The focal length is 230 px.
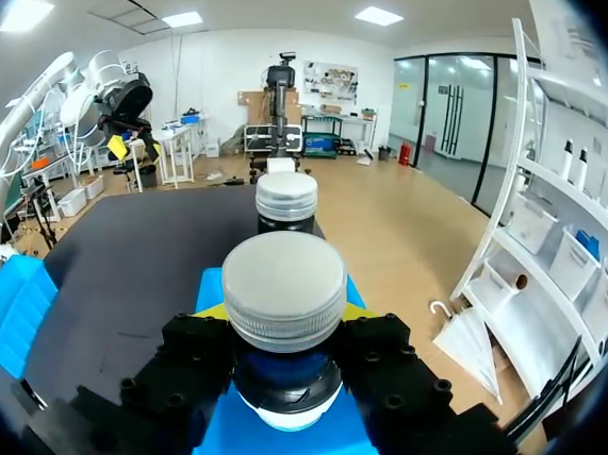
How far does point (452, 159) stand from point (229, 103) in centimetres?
391.6

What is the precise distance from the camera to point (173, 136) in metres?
1.704

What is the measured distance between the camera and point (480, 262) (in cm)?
101.9

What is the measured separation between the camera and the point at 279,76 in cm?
196.1

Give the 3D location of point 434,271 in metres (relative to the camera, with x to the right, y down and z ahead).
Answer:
(1.001, 0.345, 1.494)

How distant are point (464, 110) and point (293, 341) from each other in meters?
3.762

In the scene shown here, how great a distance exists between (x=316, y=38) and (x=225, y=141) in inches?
105.99

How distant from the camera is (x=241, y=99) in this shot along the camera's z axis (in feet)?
11.191

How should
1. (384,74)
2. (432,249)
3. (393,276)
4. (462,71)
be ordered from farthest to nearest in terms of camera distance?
(384,74), (462,71), (432,249), (393,276)

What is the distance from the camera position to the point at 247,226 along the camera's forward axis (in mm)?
461

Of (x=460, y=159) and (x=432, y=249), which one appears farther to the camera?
(x=460, y=159)

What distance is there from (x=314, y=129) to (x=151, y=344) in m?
4.186

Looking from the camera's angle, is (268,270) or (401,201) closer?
(268,270)

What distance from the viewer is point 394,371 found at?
64mm

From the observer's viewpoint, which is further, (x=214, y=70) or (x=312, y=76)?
(x=312, y=76)

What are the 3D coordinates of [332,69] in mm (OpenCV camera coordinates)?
(579, -3016, 3517)

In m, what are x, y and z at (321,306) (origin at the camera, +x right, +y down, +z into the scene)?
(0.006, 0.026, 0.072)

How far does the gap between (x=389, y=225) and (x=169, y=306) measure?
6.609 ft

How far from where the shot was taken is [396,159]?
160.99 inches

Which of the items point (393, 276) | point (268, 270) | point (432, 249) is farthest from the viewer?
point (432, 249)

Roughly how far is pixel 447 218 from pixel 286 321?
270.0 centimetres

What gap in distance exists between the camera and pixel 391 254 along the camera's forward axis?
65.63 inches

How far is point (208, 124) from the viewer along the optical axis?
3.569 metres
